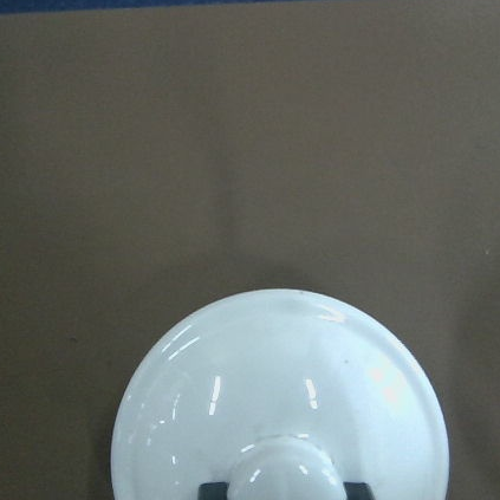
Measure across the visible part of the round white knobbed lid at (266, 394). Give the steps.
Actual span ≈ 11.1 cm
Opposite edges: (125, 394), (434, 394)
Span in pixels = 434 - 125 = 309 px
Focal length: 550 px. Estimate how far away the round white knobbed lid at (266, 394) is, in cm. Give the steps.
Distance = focal length * actual span / span in pixels = 550 * 11.1 / 309 = 19.8 cm
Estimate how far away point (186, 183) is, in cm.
21.1
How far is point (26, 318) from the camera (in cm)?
20.9
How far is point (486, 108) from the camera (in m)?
0.212
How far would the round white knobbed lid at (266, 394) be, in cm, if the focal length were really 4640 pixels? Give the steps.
Distance = focal length * actual span / span in pixels = 4640 * 11.1 / 309 = 166.7 cm
